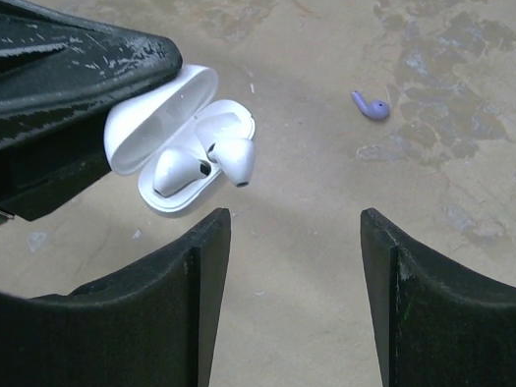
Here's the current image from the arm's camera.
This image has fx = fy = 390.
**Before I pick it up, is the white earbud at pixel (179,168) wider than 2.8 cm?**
No

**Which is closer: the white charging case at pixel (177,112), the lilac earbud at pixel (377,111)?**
white charging case

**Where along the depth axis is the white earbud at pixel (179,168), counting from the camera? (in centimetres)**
12.6

